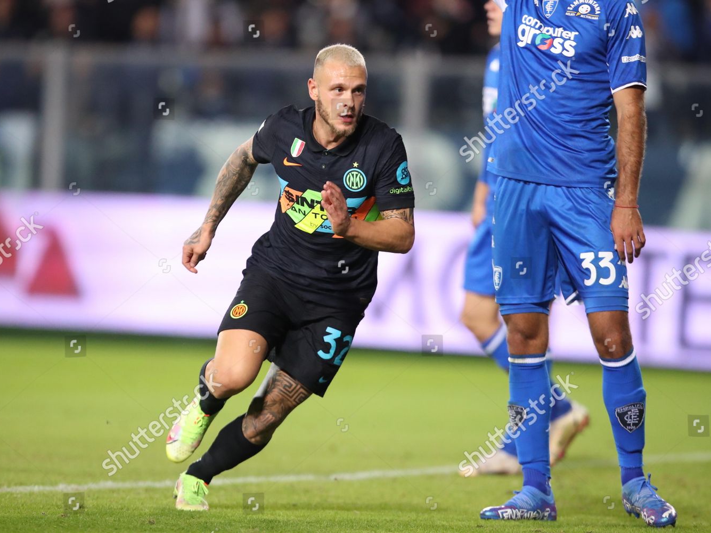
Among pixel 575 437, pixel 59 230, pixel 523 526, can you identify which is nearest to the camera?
pixel 523 526

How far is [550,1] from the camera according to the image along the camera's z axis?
1093 centimetres

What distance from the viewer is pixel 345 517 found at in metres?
10.7

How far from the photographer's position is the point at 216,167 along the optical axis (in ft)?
86.2

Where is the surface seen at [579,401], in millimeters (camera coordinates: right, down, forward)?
(2091, 1260, 20061)

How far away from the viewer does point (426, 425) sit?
58.1 feet

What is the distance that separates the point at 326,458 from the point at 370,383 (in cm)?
617

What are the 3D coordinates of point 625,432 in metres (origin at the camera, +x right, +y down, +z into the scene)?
(1.36, 0.84, 10.82)

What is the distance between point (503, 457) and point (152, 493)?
3278 mm

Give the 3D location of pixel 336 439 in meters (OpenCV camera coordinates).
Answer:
(-0.15, 1.32, 16.41)

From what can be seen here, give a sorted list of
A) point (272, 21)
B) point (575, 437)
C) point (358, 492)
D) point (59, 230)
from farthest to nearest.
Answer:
1. point (272, 21)
2. point (59, 230)
3. point (575, 437)
4. point (358, 492)

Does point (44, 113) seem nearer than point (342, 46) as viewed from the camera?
No

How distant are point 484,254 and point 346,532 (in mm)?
5281

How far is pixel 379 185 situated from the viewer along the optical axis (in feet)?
35.5

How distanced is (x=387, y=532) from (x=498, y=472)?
4.77 m

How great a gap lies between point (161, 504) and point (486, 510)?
1.67 m

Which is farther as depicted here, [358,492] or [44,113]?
[44,113]

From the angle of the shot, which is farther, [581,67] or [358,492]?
[358,492]

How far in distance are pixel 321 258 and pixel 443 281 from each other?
496 inches

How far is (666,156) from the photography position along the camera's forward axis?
2502 centimetres

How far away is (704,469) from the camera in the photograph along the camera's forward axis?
586 inches

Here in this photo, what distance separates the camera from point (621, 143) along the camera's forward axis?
10.5 m

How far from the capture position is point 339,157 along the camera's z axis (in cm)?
1100
